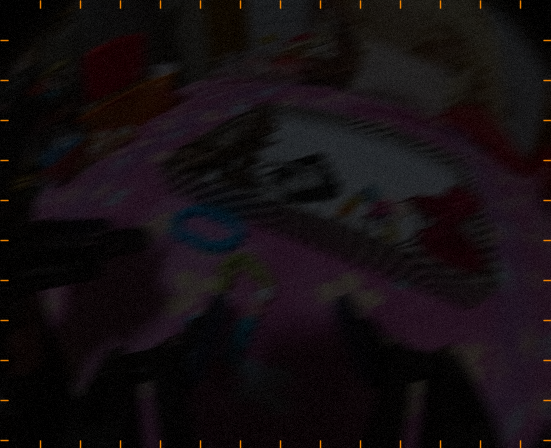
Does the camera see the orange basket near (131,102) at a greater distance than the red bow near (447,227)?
yep
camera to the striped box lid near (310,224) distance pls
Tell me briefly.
From the viewpoint of this photo, the striped box lid near (310,224) is 14.4 cm away.
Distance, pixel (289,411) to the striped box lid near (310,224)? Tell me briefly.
Going straight from pixel (289,411) to the striped box lid near (310,224) covers 12.2 cm.
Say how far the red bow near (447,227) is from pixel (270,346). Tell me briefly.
Pixel (270,346) lies at a distance from the red bow near (447,227) of about 18.1 cm.
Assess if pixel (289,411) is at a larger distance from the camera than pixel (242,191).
nope
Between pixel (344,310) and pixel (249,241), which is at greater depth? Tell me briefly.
Comparing pixel (249,241) and pixel (344,310), the more distant object is pixel (249,241).
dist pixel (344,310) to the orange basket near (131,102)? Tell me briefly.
distance from pixel (344,310) to the orange basket near (131,102) is roughly 65.4 cm
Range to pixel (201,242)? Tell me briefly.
The z-distance from the camera to pixel (201,242) is 16.5 cm.
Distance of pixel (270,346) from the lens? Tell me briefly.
The camera is separated from pixel (270,346) by 12.1 cm.
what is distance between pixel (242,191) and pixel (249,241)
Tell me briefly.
The distance from pixel (242,191) to pixel (249,241) is 4.2 cm.
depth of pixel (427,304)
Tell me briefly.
The estimated depth of pixel (427,304) from the camera is 13.0 cm.
